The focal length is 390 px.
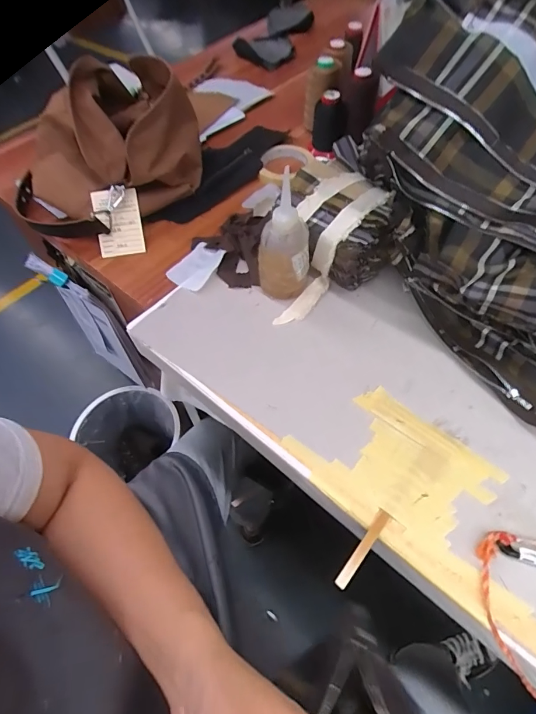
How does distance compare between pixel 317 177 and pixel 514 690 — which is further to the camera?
pixel 514 690

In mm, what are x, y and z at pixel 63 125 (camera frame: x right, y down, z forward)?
(-310, -352, 600)

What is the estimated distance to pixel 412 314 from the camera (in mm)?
506

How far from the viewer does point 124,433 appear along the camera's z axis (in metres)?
1.026

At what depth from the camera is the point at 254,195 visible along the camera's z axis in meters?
0.669

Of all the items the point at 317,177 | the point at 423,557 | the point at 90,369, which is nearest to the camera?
the point at 423,557

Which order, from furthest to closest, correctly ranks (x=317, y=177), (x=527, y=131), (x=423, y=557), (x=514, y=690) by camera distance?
(x=514, y=690)
(x=317, y=177)
(x=527, y=131)
(x=423, y=557)

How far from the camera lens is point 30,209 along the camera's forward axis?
0.665 m

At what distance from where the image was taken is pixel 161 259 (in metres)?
0.584

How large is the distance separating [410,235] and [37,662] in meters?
0.478

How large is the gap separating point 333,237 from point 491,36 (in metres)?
0.239

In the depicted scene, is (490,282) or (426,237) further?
(426,237)

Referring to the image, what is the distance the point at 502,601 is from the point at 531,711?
0.753 metres

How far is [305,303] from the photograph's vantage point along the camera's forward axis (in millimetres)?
524

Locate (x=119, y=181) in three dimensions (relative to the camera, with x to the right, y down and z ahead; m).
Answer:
(-0.215, -0.254, 0.570)

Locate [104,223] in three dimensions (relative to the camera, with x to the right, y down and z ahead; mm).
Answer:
(-239, -196, 578)

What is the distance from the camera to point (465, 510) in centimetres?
37.8

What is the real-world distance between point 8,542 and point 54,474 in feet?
0.329

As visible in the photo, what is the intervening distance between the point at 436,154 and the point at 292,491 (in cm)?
55.7

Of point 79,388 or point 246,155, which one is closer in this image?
point 246,155

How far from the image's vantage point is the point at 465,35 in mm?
387

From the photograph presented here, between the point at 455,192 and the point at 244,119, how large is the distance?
1.774 ft

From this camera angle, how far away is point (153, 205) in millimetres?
623
